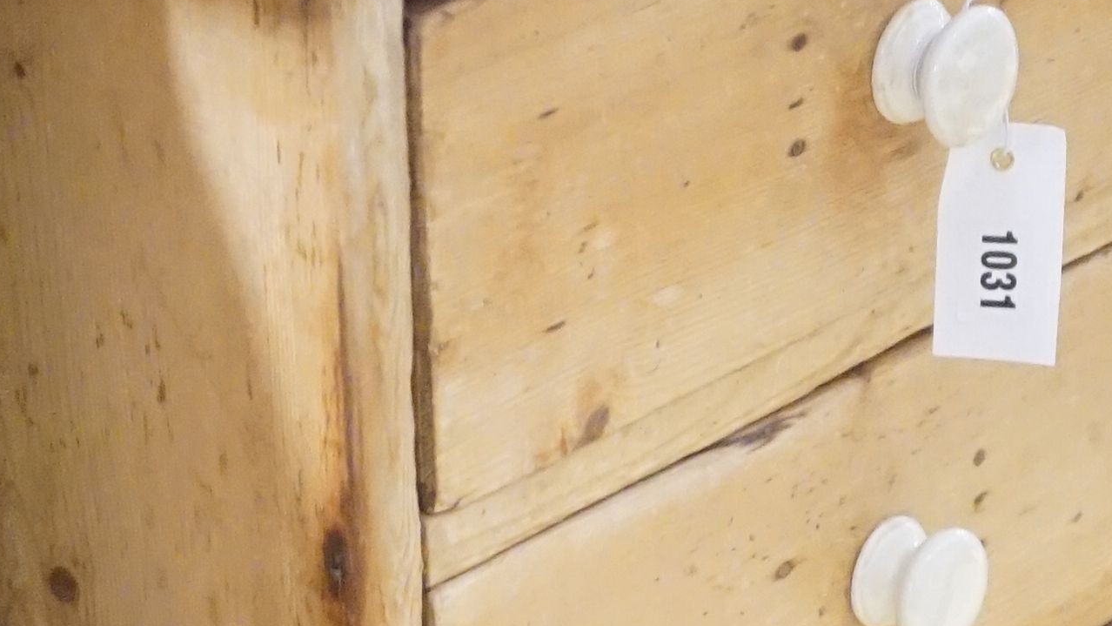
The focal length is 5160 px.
| the auction tag long side | 0.07 m |
| the auction tag width across | 0.04 m |
| the chest drawer at (753, 107) z-depth | 1.56 m |
| the auction tag depth | 1.64 m |
